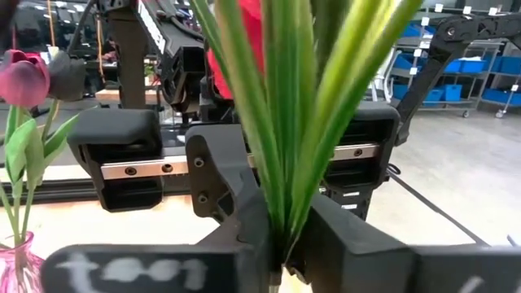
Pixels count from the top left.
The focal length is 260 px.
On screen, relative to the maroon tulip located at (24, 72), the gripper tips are lower.
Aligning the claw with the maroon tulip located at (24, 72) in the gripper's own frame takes 0.21 m left and 0.04 m up.
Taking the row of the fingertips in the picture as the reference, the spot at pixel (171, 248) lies below it.
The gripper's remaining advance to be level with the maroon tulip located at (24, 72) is 0.13 m.
